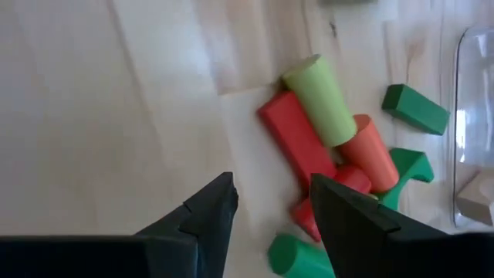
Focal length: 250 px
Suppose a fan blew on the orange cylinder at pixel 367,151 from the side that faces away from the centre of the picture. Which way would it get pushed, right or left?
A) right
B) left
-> B
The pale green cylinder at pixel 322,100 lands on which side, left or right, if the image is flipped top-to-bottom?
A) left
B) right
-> B
